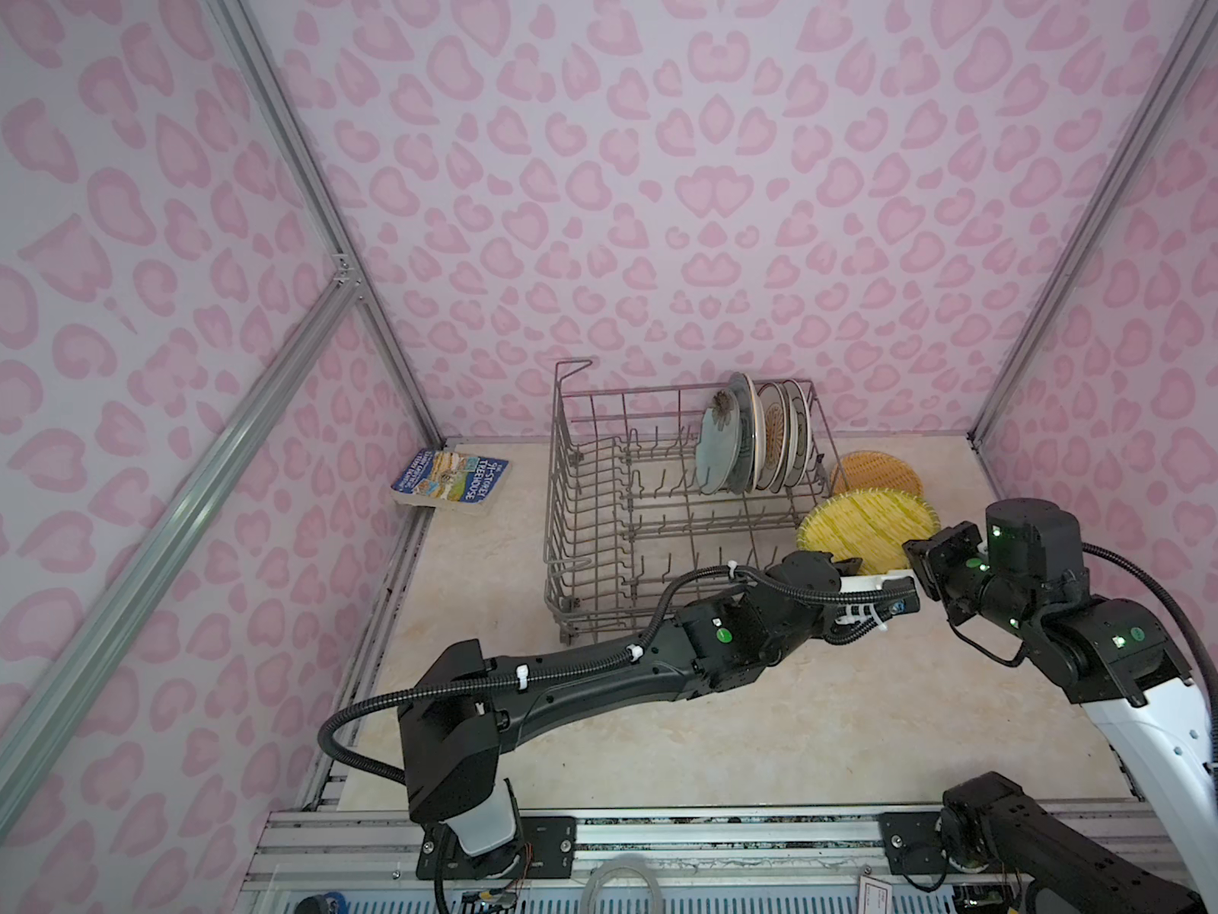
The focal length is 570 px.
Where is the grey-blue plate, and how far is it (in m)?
(742, 383), 0.957 m
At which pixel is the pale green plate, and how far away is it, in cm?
(719, 434), 107.9 cm
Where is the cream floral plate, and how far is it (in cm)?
(794, 394), 97.8 cm
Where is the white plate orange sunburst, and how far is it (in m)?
(777, 428), 0.966 m
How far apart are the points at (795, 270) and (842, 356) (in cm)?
20.9
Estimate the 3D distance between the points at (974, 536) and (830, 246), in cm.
57.8
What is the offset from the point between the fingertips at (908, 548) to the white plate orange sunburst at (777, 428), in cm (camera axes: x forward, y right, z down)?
26.4, -11.5, -17.4
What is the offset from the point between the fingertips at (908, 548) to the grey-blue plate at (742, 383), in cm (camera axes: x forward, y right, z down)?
25.6, -17.6, -24.9
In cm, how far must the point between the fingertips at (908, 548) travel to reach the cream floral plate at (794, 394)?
37.1
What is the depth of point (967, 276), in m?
0.988
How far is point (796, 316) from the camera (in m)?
1.049
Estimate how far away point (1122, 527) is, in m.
0.890
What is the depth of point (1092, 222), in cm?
88.6
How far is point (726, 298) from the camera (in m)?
1.024
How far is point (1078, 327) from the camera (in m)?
0.970
